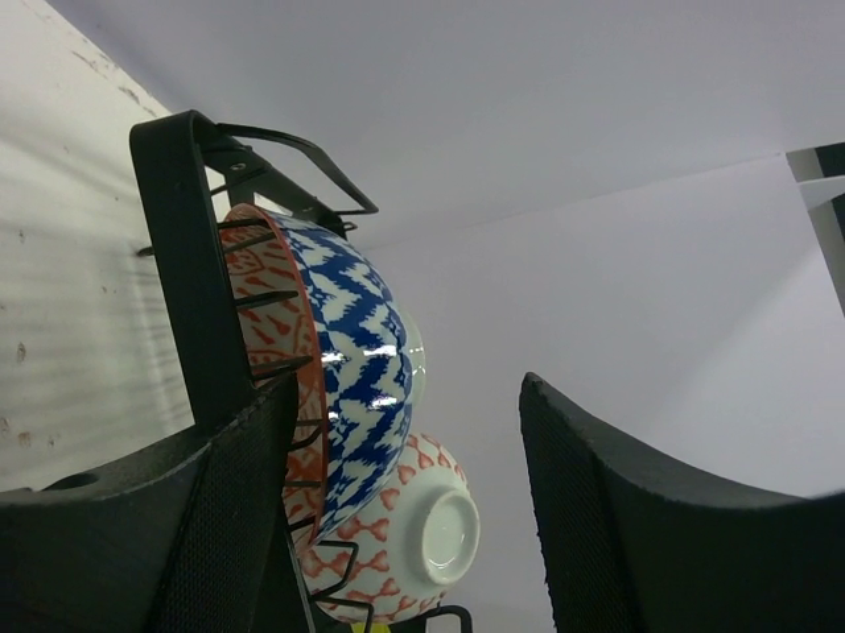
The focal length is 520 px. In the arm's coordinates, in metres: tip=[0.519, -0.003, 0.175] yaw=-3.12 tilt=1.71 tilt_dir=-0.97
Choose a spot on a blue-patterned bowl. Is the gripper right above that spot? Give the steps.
Blue-patterned bowl: pixel (359, 323)
Going straight down, the gripper lands at: (391, 408)
Offset right in the picture ≈ -0.026 m
Offset up in the picture ≈ 0.003 m
Picture right, in the arm's axes = (cos(yaw), sin(yaw)) = (cos(-3.12), sin(-3.12)) = (-1.000, -0.022)
Picture up, in the arm's axes = (-sin(yaw), cos(yaw)) = (0.022, -1.000)
Move = offset right · picture right + offset up · picture up = -0.026 · (-1.000, -0.022) + 0.003 · (0.022, -1.000) = (0.026, -0.002) m
Target = tip + move = (0.519, -0.003) + (0.026, -0.002) = (0.545, -0.005) m
Length of the move = √(0.026² + (-0.002)²) = 0.026 m
Lined up (within 0.02 m)? 0.026 ≥ 0.02, so no
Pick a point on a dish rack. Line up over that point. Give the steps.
Dish rack: pixel (174, 148)
Going straight down, the gripper lands at: (391, 408)
Offset right in the picture ≈ -0.085 m
Offset up in the picture ≈ 0.012 m
Picture right, in the arm's axes = (cos(yaw), sin(yaw)) = (cos(-3.12), sin(-3.12)) = (-1.000, -0.022)
Picture up, in the arm's axes = (-sin(yaw), cos(yaw)) = (0.022, -1.000)
Move = offset right · picture right + offset up · picture up = -0.085 · (-1.000, -0.022) + 0.012 · (0.022, -1.000) = (0.085, -0.010) m
Target = tip + move = (0.519, -0.003) + (0.085, -0.010) = (0.604, -0.013) m
Length of the move = √(0.085² + (-0.010)²) = 0.086 m
Lined up to begin with (within 0.02 m)? 0.086 ≥ 0.02, so no
